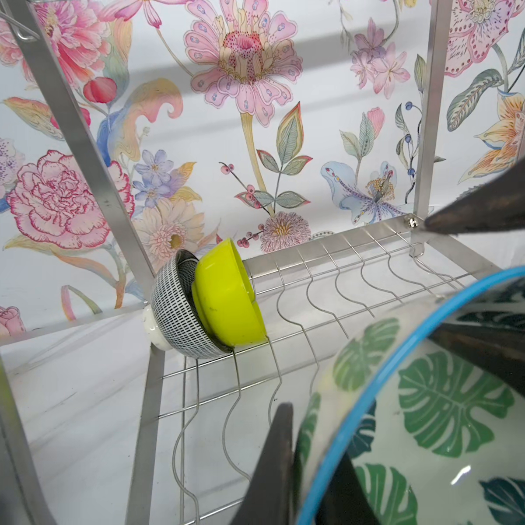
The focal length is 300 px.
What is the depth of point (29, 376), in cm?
36.9
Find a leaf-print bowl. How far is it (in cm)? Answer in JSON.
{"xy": [458, 454], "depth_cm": 11.7}
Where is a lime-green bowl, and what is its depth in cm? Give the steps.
Location: (222, 288)
Endpoints: (207, 253), (241, 344)
Size in pixels = √((241 - 207)² + (344 - 253)²) = 97 px
Actual size ≈ 8.9 cm
Depth = focal length × actual size / size in pixels = 300 × 8.9 / 97 = 27.5 cm
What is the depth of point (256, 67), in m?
0.401
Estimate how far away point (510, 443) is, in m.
0.114
